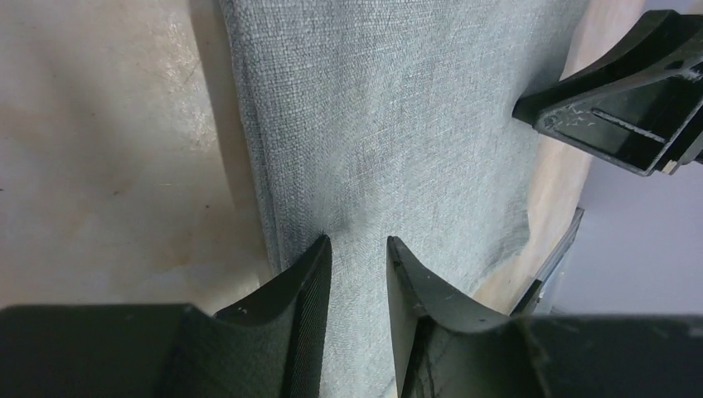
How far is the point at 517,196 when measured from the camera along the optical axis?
0.33 meters

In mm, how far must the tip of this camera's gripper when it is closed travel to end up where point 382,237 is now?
37

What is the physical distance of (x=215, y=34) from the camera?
0.09m

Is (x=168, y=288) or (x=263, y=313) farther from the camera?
(x=168, y=288)

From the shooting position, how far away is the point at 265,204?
12.1 cm

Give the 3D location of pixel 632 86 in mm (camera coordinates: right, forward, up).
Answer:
(167, 215, 68)

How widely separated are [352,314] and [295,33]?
14.1cm

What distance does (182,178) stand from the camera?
10.0 cm

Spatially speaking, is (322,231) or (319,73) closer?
(319,73)

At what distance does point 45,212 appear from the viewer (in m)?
0.08

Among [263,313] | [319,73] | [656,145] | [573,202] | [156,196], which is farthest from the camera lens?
[573,202]

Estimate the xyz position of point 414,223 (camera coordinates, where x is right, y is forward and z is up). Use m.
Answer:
(0.033, 0.204, -0.014)

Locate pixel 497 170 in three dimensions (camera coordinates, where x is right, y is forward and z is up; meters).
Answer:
(0.105, 0.269, 0.022)

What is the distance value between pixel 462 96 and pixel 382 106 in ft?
0.22

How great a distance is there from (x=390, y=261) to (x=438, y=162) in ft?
0.29

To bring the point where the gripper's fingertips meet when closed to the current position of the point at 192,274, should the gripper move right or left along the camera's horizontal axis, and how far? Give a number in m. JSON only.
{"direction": "left", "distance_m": 0.052}

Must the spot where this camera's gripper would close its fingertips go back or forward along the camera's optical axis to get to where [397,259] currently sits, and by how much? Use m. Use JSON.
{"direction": "back", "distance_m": 0.033}

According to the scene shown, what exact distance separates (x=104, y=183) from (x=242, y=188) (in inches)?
1.50

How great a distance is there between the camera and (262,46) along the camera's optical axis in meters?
0.10

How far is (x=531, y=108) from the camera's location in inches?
9.69

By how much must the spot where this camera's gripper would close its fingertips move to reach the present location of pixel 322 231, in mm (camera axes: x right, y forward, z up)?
(-15, -2, 6)

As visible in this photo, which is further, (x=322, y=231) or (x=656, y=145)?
(x=656, y=145)

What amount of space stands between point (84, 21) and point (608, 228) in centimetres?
81.3

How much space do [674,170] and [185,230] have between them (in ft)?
0.94

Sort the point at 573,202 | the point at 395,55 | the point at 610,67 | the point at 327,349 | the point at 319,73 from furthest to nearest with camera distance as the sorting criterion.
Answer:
the point at 573,202, the point at 610,67, the point at 327,349, the point at 395,55, the point at 319,73

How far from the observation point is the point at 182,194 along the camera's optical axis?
0.332ft

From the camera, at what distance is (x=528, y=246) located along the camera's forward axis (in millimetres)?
456
